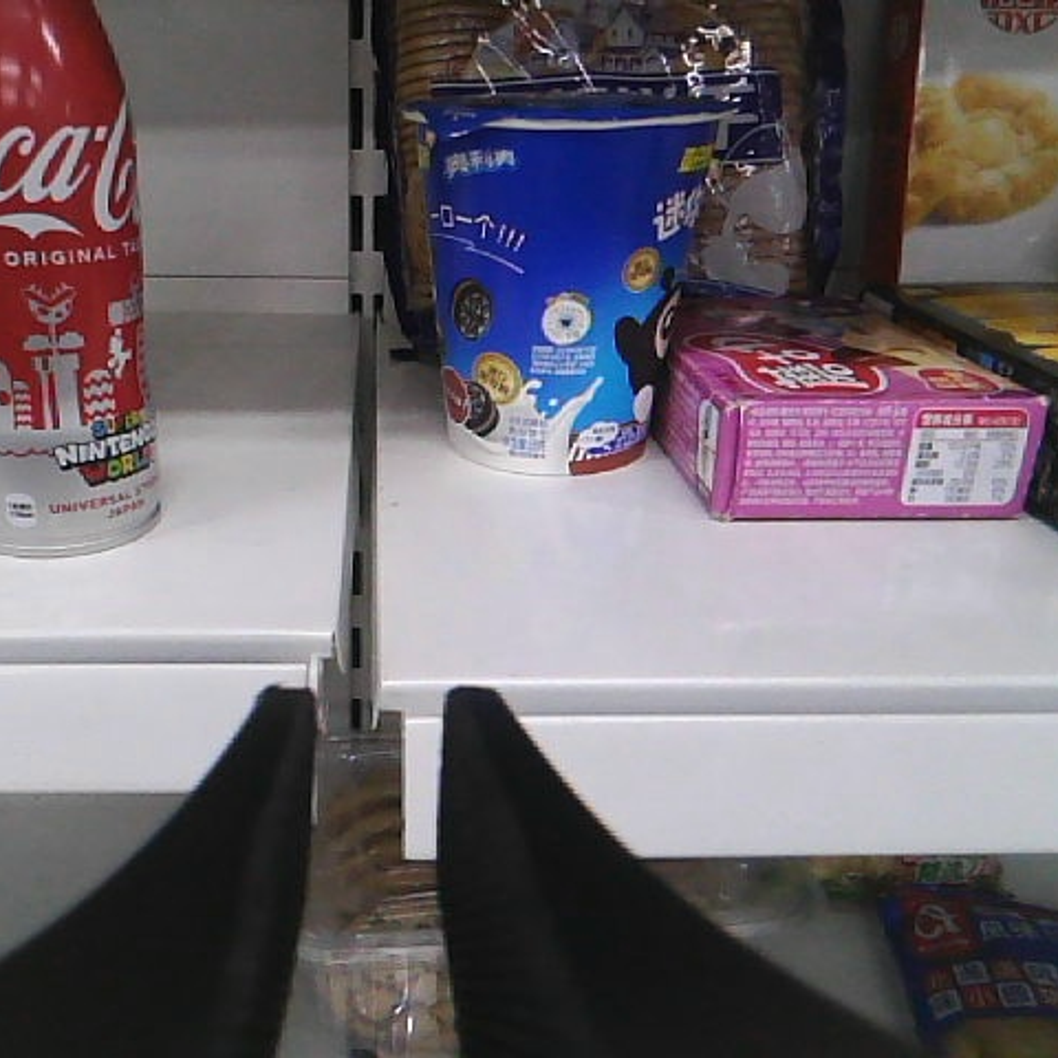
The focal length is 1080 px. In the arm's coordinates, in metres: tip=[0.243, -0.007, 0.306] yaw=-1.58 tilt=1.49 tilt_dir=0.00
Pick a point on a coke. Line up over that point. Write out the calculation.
Coke: at (23, 131)
Going straight down, the gripper lands: below the picture
Offset right in the picture: about -0.083 m
Offset up in the picture: about 0.165 m
Picture right, in the arm's axes = (cos(yaw), sin(yaw)) = (cos(-1.58), sin(-1.58)) = (-0.009, -1.000)
Picture up, in the arm's axes = (-sin(yaw), cos(yaw)) = (1.000, -0.009)
Move = offset right * picture right + offset up * picture up = -0.083 * (-0.009, -1.000) + 0.165 * (1.000, -0.009) = (0.166, 0.082) m
Goal = tip + move = (0.243, -0.007) + (0.166, 0.082) = (0.409, 0.075) m
Distance to move = sqrt(0.166^2 + 0.082^2) = 0.185 m
Lined up already (within 0.02 m)? 0.185 >= 0.02, so no
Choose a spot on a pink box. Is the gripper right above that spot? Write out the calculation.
Pink box: at (807, 408)
Going straight down, the gripper lands: below the picture
Offset right in the picture: about 0.114 m
Offset up in the picture: about 0.180 m
Picture right, in the arm's axes = (cos(yaw), sin(yaw)) = (cos(-1.58), sin(-1.58)) = (-0.009, -1.000)
Picture up, in the arm's axes = (-sin(yaw), cos(yaw)) = (1.000, -0.009)
Move = offset right * picture right + offset up * picture up = 0.114 * (-0.009, -1.000) + 0.180 * (1.000, -0.009) = (0.179, -0.116) m
Goal = tip + move = (0.243, -0.007) + (0.179, -0.116) = (0.422, -0.123) m
Distance to move = sqrt(0.179^2 + (-0.116)^2) = 0.213 m
Lined up (within 0.02 m)? 0.213 >= 0.02, so no
